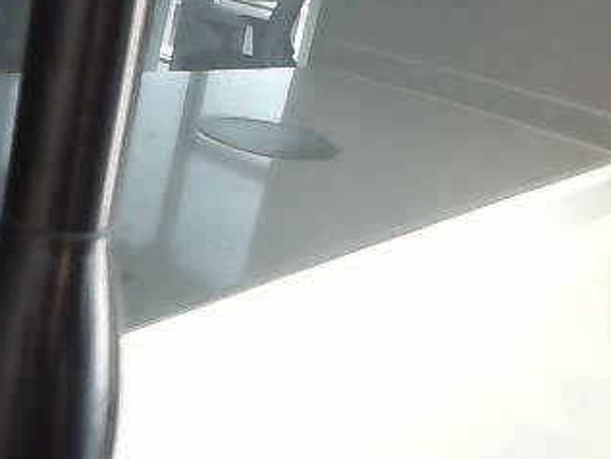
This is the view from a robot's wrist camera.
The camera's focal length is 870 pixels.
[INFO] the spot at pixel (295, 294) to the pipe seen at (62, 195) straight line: 10.6 in.
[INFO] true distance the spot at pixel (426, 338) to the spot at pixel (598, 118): 15.0 in.
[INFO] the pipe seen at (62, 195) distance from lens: 6.8 in.
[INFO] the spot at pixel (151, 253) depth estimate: 13.9 in.
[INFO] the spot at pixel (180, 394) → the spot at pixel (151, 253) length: 2.6 in.
